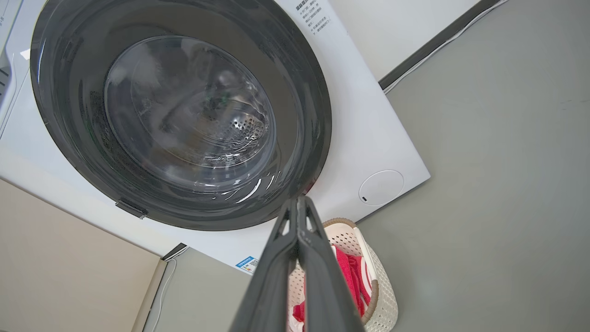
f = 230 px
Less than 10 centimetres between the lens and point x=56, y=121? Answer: no
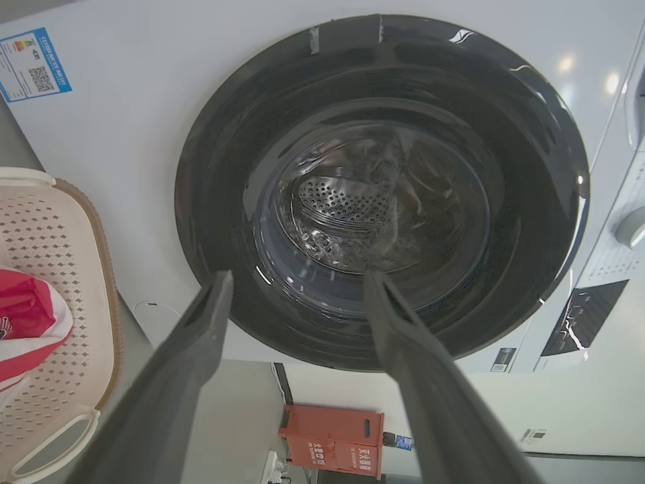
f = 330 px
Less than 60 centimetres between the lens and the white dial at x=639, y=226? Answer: yes
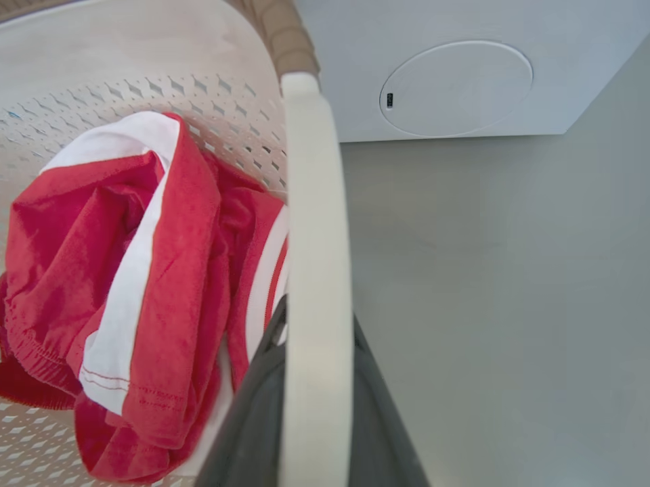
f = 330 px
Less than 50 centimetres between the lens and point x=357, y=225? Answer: yes
